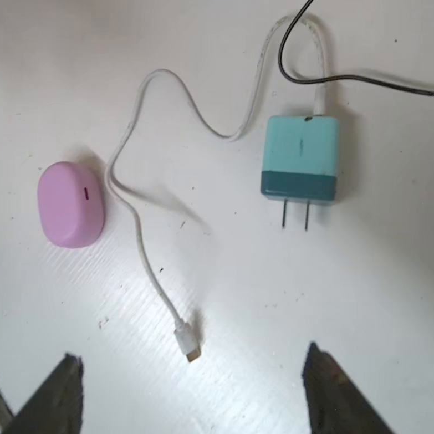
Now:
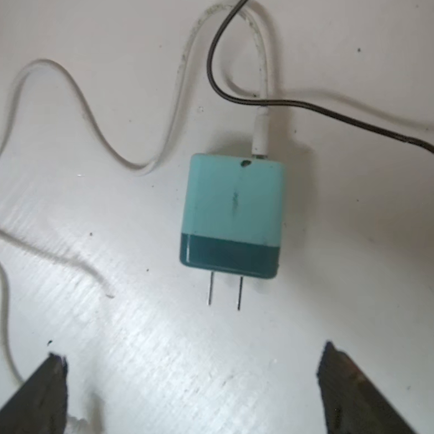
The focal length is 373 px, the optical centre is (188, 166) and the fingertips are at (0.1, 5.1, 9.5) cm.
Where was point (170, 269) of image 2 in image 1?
[252, 210]
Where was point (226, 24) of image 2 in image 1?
[291, 28]
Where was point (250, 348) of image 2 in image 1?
[316, 270]
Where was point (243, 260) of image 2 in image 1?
[309, 187]
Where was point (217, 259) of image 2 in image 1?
[288, 188]
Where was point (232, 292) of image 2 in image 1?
[300, 225]
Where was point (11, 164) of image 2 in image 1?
[137, 142]
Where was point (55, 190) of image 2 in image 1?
[167, 160]
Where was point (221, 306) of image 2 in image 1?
[293, 236]
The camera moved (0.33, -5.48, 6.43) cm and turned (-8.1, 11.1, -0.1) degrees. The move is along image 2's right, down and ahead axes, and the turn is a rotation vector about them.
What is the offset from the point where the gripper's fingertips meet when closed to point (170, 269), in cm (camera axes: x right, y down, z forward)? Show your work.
Same point in image 1: (252, 210)
Lens distortion: small
Without the rotation = (252, 210) rotated by (8.1, -11.1, 0.1) degrees = (179, 157)
Parallax in y = 157 - 269 = -112 px
Pixels from centre = 157 - 166 = -9 px
Depth = (focal length × move down - pixels from centre × move ahead) / parallax = (373 × (-5.48) - (-9) × 6.43) / (-112) = (-2044.04 - (-57.87)) / (-112) = -1986.17 / (-112) = 17.7 cm
Right of the camera ≈ -0.9 cm
Down from the camera ≈ 4.6 cm
Offset = (right, down, depth) - fingertips = (-0.9, 4.6, 17.7) - (0.1, 5.1, 9.5) = (-1.0, -0.5, 8.2) cm
Is that point where the fingertips would close? no
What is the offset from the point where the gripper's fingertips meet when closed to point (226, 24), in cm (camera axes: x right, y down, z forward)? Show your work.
Same point in image 1: (291, 28)
Lens distortion: small, but non-square pixels can throw off triangulation
Depth ≈ 17.3 cm
Right of the camera ≈ 1.7 cm
Down from the camera ≈ -6.1 cm
Offset = (right, down, depth) - fingertips = (1.7, -6.1, 17.3) - (0.1, 5.1, 9.5) = (1.6, -11.2, 7.8) cm
Is that point where the fingertips would close? no
